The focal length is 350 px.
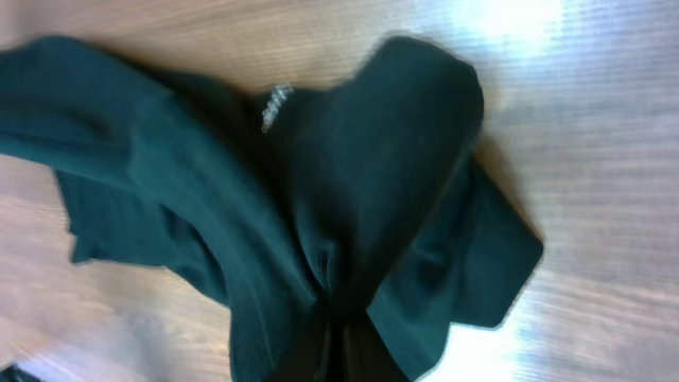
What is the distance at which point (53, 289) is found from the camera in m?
0.593

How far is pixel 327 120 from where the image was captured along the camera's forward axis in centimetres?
27.9

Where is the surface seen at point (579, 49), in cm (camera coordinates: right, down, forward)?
(14.7, -8.4, 20.6)

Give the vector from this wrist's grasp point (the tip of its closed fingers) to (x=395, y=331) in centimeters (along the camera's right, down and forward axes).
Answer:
(4.8, 8.1, 18.6)

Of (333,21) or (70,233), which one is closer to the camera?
(333,21)

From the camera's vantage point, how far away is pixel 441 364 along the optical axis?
0.309 m

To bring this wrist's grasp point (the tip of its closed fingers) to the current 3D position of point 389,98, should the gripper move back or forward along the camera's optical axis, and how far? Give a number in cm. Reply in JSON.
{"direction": "forward", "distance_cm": 15.5}

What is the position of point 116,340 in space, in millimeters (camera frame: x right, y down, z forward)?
(-356, 243, 550)

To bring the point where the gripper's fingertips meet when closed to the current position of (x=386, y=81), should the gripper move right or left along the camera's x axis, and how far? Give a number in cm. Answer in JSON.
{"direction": "right", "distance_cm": 3.7}

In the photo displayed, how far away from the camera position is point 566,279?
0.245 m

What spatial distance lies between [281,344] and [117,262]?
0.327 meters

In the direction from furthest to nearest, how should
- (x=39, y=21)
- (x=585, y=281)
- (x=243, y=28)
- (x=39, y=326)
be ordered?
(x=39, y=326) > (x=39, y=21) > (x=243, y=28) > (x=585, y=281)

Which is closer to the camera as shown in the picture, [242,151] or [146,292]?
[242,151]

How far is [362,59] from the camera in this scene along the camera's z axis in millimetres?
261

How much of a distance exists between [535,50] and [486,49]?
0.094 ft

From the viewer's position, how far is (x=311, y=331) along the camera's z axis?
0.071 meters

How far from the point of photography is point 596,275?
0.236 meters

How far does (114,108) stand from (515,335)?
43.2 cm

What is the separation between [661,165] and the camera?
20.5 cm

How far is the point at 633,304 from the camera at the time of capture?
0.761ft

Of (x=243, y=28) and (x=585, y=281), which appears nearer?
(x=585, y=281)

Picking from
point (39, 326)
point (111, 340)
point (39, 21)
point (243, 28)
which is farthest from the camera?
point (39, 326)

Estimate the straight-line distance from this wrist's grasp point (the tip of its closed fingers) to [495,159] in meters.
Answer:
0.194

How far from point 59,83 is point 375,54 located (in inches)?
14.15

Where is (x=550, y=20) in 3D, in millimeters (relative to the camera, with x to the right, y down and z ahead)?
(130, -103, 207)

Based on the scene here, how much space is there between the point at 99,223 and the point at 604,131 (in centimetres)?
53.7

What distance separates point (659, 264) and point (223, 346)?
441 mm
